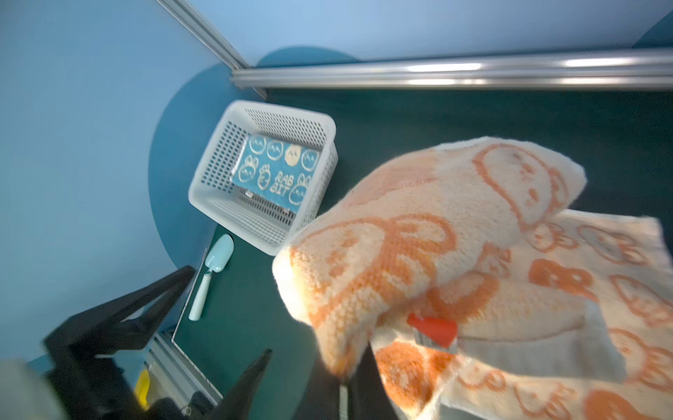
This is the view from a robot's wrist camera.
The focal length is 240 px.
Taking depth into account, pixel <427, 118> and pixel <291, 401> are 22.4 inches apart.
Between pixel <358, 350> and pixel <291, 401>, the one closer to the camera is pixel <358, 350>.
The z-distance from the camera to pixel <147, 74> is 20.3 inches.
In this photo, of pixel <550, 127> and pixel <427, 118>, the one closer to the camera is pixel <550, 127>.
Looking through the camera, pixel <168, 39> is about 20.9 inches away.
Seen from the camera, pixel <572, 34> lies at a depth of 12.1 inches.
